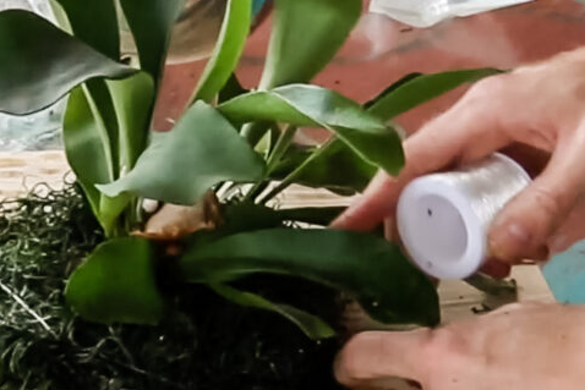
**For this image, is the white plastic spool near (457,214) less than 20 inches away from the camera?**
no

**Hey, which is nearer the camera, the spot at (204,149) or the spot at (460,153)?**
spot at (204,149)

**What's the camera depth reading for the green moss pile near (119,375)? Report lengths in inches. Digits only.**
38.4

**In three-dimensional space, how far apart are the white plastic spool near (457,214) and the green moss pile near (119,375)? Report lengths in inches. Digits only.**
7.7

